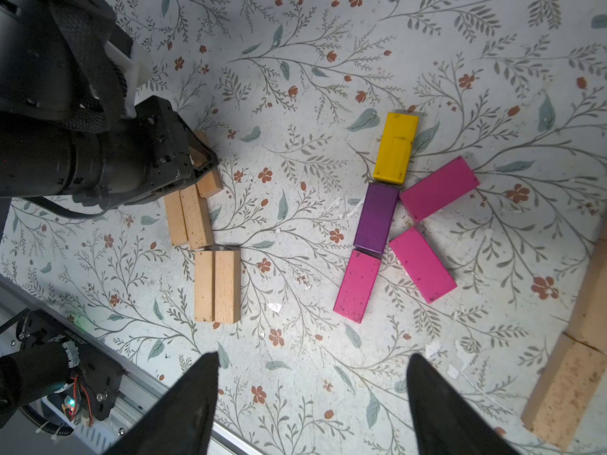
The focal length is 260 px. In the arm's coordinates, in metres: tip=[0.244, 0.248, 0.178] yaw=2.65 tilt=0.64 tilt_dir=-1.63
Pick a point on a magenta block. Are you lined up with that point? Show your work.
Magenta block: pixel (356, 287)
Where the gripper would land, going straight down: (363, 298)
Gap right in the image ≈ -0.006 m
Gap up in the image ≈ 0.009 m
Image right, in the arm's axes = (cos(yaw), sin(yaw)) = (cos(2.65), sin(2.65)) = (-0.882, 0.472)
Image up, in the arm's axes = (-sin(yaw), cos(yaw)) = (-0.472, -0.882)
Move = gap right · image right + gap up · image up = -0.006 · (-0.882, 0.472) + 0.009 · (-0.472, -0.882) = (0.001, -0.011) m
New position = tip + move = (0.244, 0.248) + (0.001, -0.011) = (0.245, 0.237) m
Length of the move = √(0.001² + (-0.011)²) = 0.011 m
Lined up (within 0.02 m)? 0.011 < 0.02, so yes
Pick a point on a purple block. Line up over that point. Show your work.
Purple block: pixel (375, 218)
Where the gripper would land, going straight down: (363, 298)
Gap right in the image ≈ 0.012 m
Gap up in the image ≈ 0.070 m
Image right, in the arm's axes = (cos(yaw), sin(yaw)) = (cos(2.65), sin(2.65)) = (-0.882, 0.472)
Image up, in the arm's axes = (-sin(yaw), cos(yaw)) = (-0.472, -0.882)
Move = gap right · image right + gap up · image up = 0.012 · (-0.882, 0.472) + 0.070 · (-0.472, -0.882) = (-0.044, -0.056) m
New position = tip + move = (0.244, 0.248) + (-0.044, -0.056) = (0.200, 0.192) m
Length of the move = √((-0.044)² + (-0.056)²) = 0.071 m
Lined up to begin with (within 0.02 m)? 0.071 ≥ 0.02, so no
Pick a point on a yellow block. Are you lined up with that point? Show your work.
Yellow block: pixel (396, 148)
Where the gripper would land, going straight down: (363, 298)
Gap right in the image ≈ 0.033 m
Gap up in the image ≈ 0.131 m
Image right, in the arm's axes = (cos(yaw), sin(yaw)) = (cos(2.65), sin(2.65)) = (-0.882, 0.472)
Image up, in the arm's axes = (-sin(yaw), cos(yaw)) = (-0.472, -0.882)
Move = gap right · image right + gap up · image up = 0.033 · (-0.882, 0.472) + 0.131 · (-0.472, -0.882) = (-0.091, -0.100) m
New position = tip + move = (0.244, 0.248) + (-0.091, -0.100) = (0.153, 0.148) m
Length of the move = √((-0.091)² + (-0.100)²) = 0.135 m
Lined up (within 0.02 m)? 0.135 ≥ 0.02, so no
